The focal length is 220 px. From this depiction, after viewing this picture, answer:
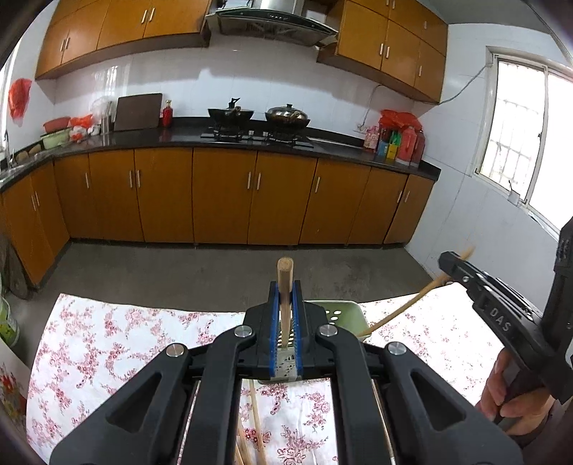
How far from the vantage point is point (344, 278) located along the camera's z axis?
4.868 ft

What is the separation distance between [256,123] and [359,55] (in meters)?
0.944

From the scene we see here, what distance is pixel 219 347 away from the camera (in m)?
0.068

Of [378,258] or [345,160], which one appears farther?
[378,258]

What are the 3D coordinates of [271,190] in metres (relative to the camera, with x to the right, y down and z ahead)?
(-0.091, -0.263, 1.348)

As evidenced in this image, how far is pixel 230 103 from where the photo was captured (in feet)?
3.860

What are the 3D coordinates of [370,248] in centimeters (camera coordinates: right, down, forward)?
(75.7, 14.5, 189.1)

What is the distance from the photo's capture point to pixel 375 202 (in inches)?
61.90

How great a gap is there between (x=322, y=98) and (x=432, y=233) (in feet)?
4.916

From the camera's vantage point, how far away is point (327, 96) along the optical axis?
1.572 meters

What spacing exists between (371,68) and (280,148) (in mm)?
981

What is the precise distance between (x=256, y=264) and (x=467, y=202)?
1689 mm

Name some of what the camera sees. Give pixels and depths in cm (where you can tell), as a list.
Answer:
- wooden utensil handle [284,277]: 10.6 cm
- window [519,132]
- pale green perforated holder [340,312]: 28.6 cm

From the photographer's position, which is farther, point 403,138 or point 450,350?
point 403,138

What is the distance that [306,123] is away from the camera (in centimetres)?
136.7

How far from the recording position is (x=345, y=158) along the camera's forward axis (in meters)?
1.336

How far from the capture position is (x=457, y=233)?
1394 millimetres

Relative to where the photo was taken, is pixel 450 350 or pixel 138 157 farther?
pixel 138 157
